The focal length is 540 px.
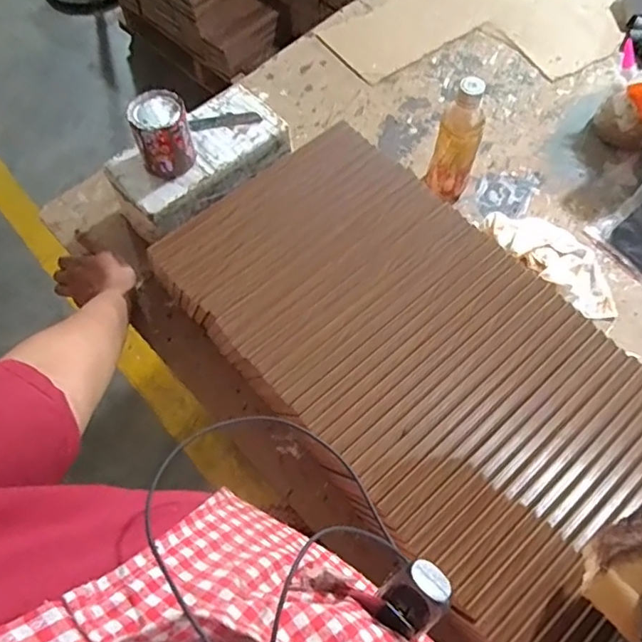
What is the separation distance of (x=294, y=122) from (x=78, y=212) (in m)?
0.35

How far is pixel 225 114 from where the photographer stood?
0.73 m

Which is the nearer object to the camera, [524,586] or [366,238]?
[524,586]

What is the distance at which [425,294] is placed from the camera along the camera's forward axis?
1.903 feet

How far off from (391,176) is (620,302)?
1.121 ft

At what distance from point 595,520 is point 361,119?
0.65 metres

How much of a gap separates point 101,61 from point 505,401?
2.41m

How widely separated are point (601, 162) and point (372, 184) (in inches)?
15.75

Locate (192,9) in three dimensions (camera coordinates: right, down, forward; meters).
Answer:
(-0.436, -1.057, 1.875)

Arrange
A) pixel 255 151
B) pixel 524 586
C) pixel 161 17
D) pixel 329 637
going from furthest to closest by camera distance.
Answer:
pixel 161 17
pixel 255 151
pixel 524 586
pixel 329 637

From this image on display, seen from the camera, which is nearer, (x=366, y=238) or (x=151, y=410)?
(x=366, y=238)

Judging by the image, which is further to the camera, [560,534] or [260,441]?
[260,441]

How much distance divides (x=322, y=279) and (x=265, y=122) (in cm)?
26.4

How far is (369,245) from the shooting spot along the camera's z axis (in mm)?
605

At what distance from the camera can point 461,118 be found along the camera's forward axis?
2.193 ft

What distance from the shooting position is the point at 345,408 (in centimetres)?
52.5

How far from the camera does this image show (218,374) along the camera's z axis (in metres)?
0.66

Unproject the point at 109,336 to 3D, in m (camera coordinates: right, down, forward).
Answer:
(-0.215, 0.016, 0.555)

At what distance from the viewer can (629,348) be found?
2.215ft

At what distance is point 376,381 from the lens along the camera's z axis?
538mm

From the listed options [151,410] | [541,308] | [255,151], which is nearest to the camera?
[541,308]

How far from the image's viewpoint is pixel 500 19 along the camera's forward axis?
0.93 meters

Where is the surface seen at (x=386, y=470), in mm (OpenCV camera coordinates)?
(60, 137, 495)
